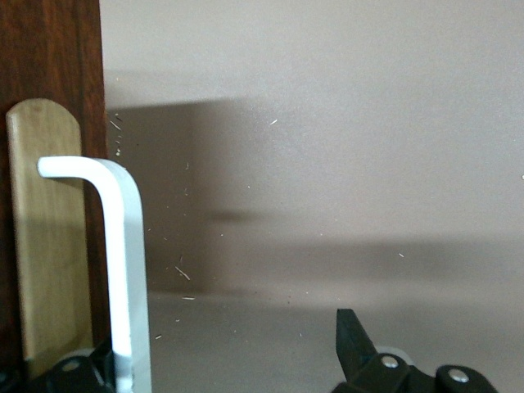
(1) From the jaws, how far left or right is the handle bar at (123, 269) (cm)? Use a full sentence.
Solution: Taken left-right from the claw, the handle bar at (123, 269) is located 3.7 cm left.
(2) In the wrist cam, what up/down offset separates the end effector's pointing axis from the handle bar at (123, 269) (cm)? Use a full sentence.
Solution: The end-effector-frame vertical offset from the gripper line to the handle bar at (123, 269) comes out to 4.4 cm up.
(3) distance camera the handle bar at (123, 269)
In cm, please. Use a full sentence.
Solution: The handle bar at (123, 269) is at a depth of 10.5 cm.
